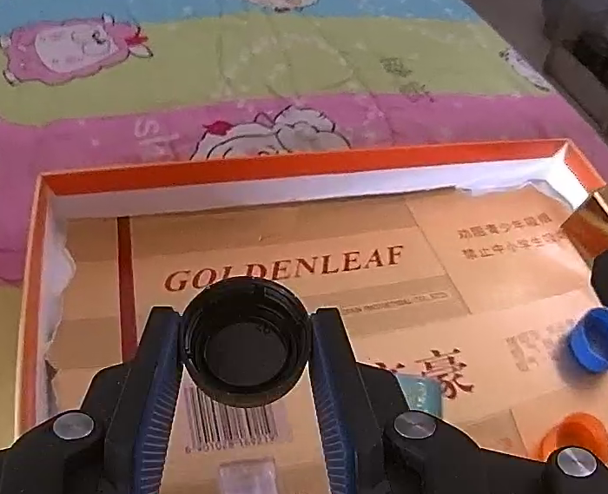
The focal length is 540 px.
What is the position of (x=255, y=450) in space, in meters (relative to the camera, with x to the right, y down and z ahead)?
(-0.016, 0.074, 0.185)

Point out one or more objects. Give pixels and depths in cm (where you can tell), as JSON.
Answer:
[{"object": "teal packet", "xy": [420, 393]}, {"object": "black bottle cap", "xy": [244, 343], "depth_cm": 12.4}, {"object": "striped cartoon-sheep cloth", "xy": [225, 42], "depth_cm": 38.3}, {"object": "orange cap", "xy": [572, 437]}, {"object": "blue cap", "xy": [598, 341], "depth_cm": 23.4}, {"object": "orange-rimmed cardboard tray", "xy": [303, 174], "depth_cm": 26.2}]

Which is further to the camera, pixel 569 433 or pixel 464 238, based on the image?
pixel 464 238

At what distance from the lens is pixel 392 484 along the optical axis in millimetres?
78

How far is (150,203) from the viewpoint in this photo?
24.8cm

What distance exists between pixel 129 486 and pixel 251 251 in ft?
0.594

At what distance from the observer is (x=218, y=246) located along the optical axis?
9.77 inches

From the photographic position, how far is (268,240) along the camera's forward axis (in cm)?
25.5

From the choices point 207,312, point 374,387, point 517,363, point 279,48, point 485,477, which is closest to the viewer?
point 485,477

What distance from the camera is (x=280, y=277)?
0.790 feet

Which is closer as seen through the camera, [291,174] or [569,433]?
[569,433]

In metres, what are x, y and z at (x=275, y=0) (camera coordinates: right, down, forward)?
(-0.022, -0.221, 0.446)

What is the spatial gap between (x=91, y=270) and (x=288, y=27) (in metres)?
0.277

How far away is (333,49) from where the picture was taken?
40.1cm

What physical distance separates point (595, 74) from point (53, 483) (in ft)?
5.501

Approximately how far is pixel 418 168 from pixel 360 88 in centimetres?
10.8

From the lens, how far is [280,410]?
19.7 cm

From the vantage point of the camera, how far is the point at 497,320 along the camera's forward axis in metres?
0.238
